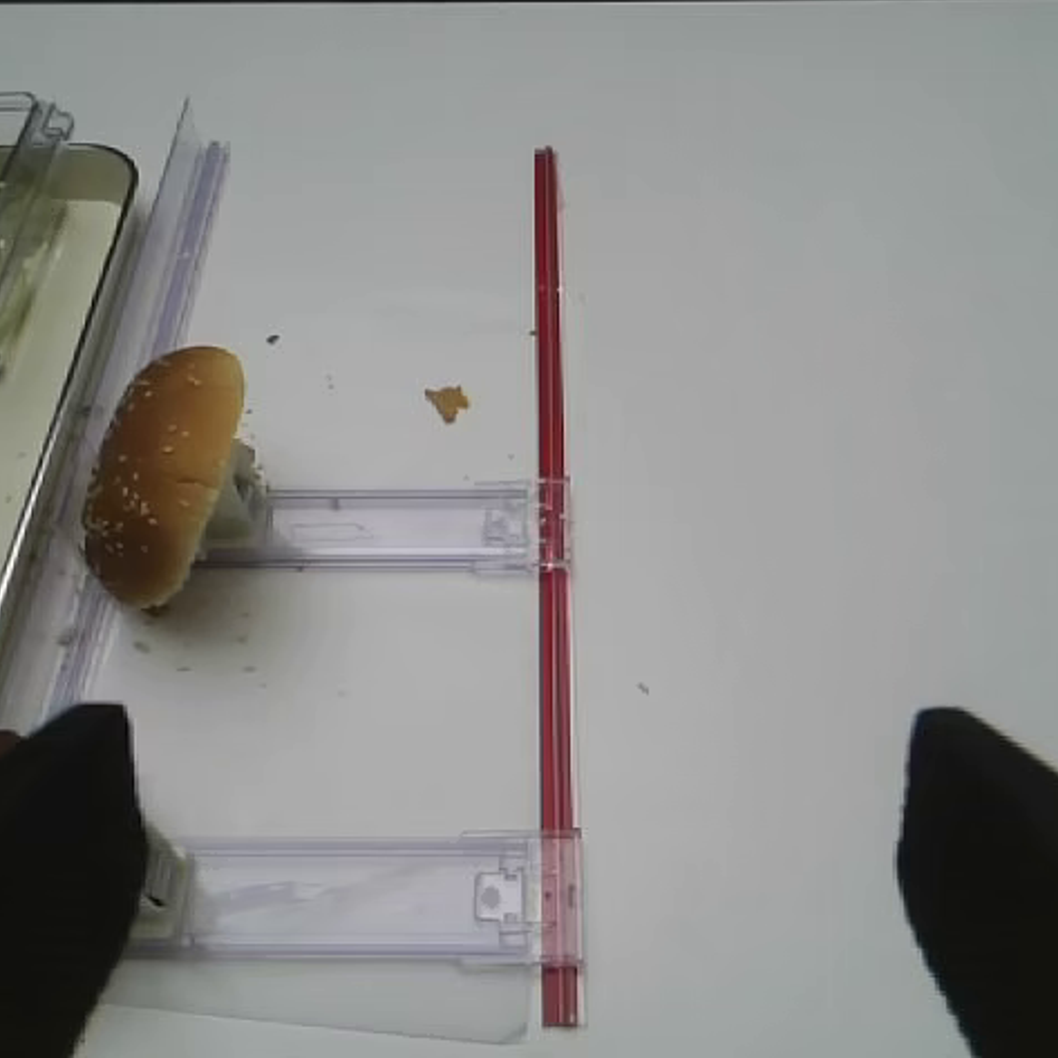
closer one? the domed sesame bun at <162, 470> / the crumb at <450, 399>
domed sesame bun
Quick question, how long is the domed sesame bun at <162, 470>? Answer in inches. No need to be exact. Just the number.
3
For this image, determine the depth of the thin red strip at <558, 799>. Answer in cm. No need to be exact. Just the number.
34
